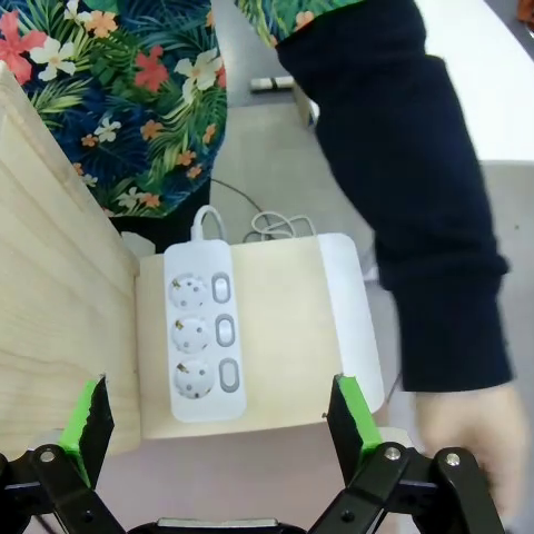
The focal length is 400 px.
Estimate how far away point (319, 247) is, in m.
0.434
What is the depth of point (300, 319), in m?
0.410
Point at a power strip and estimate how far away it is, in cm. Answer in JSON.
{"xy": [207, 392], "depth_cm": 35.2}
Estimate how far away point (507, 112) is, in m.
0.559
